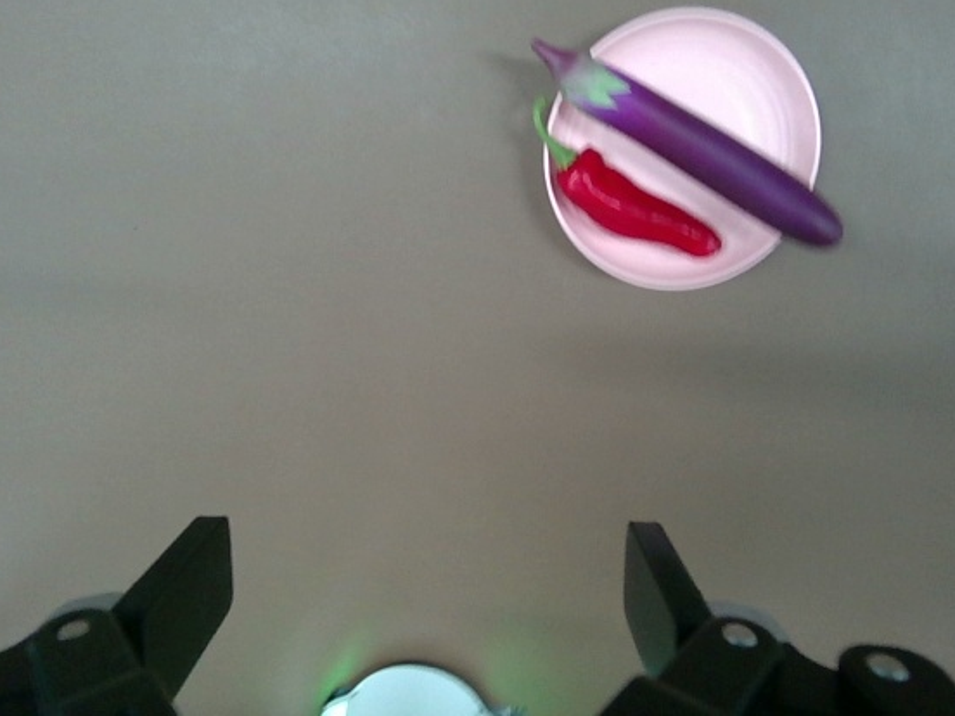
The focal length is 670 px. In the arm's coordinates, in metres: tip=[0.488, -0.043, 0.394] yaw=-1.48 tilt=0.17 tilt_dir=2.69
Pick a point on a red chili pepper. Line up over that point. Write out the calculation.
Red chili pepper: at (594, 187)
Going straight down, the gripper lands at: (500, 272)
Error right in the image: about 0.071 m
Error up in the image: about 0.070 m
Image right, in the arm's axes = (cos(yaw), sin(yaw)) = (cos(-1.48), sin(-1.48)) = (0.091, -0.996)
Image up, in the arm's axes = (-sin(yaw), cos(yaw)) = (0.996, 0.091)
Move = error right * image right + error up * image up = 0.071 * (0.091, -0.996) + 0.070 * (0.996, 0.091) = (0.076, -0.064) m
New position = tip + move = (0.488, -0.043) + (0.076, -0.064) = (0.564, -0.107) m
Length of the move = sqrt(0.076^2 + (-0.064)^2) = 0.099 m
Already lined up (within 0.02 m)? 0.099 >= 0.02, so no
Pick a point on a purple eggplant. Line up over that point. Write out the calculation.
Purple eggplant: at (760, 187)
Going straight down, the gripper lands at: (500, 272)
Error right in the image: about 0.181 m
Error up in the image: about 0.070 m
Image right, in the arm's axes = (cos(yaw), sin(yaw)) = (cos(-1.48), sin(-1.48)) = (0.091, -0.996)
Image up, in the arm's axes = (-sin(yaw), cos(yaw)) = (0.996, 0.091)
Move = error right * image right + error up * image up = 0.181 * (0.091, -0.996) + 0.070 * (0.996, 0.091) = (0.086, -0.174) m
New position = tip + move = (0.488, -0.043) + (0.086, -0.174) = (0.574, -0.217) m
Length of the move = sqrt(0.086^2 + (-0.174)^2) = 0.194 m
Already lined up (within 0.02 m)? 0.194 >= 0.02, so no
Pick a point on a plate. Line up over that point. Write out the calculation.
Plate: at (717, 63)
Going straight down, the gripper lands at: (500, 272)
Error right in the image: about 0.159 m
Error up in the image: about 0.156 m
Image right, in the arm's axes = (cos(yaw), sin(yaw)) = (cos(-1.48), sin(-1.48)) = (0.091, -0.996)
Image up, in the arm's axes = (-sin(yaw), cos(yaw)) = (0.996, 0.091)
Move = error right * image right + error up * image up = 0.159 * (0.091, -0.996) + 0.156 * (0.996, 0.091) = (0.170, -0.144) m
New position = tip + move = (0.488, -0.043) + (0.170, -0.144) = (0.658, -0.187) m
Length of the move = sqrt(0.170^2 + (-0.144)^2) = 0.223 m
Already lined up (within 0.02 m)? 0.223 >= 0.02, so no
